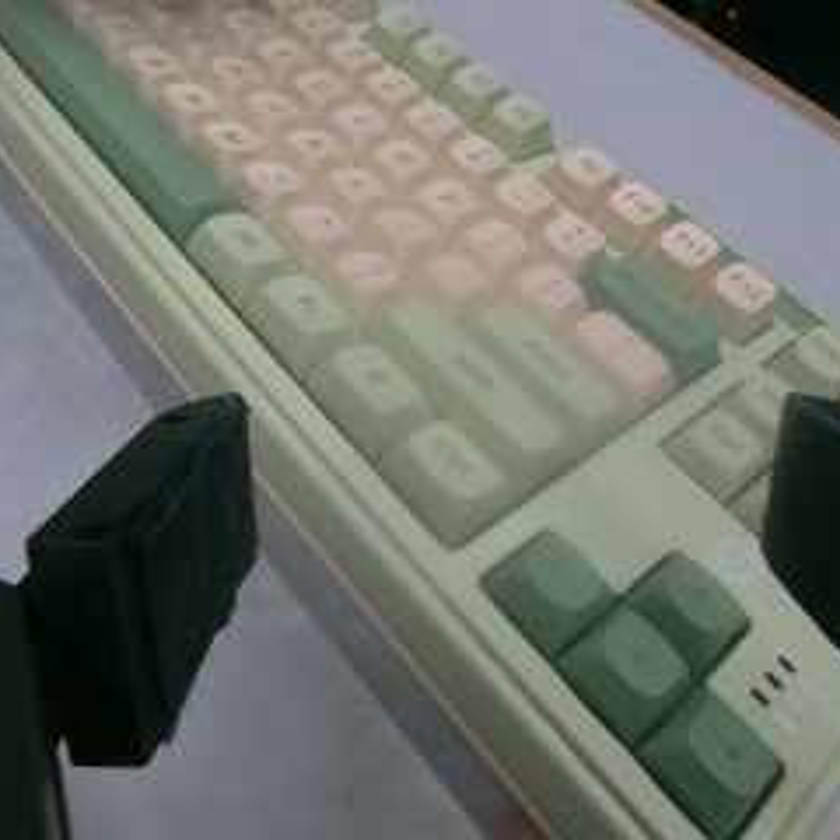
If a box is put right beside the green space bar @ x=176, y=187 on its left-hand side in the picture, is it horizontally closer to the Ctrl key @ x=439, y=470 than the green space bar @ x=176, y=187 is? No
With y measured upward from the image's bottom edge, is the y of the green space bar @ x=176, y=187 greater than the y of the Ctrl key @ x=439, y=470? Yes
Would the left-right distance between the green space bar @ x=176, y=187 and the Ctrl key @ x=439, y=470 start shrinking if the green space bar @ x=176, y=187 rolled toward the right of the picture? Yes
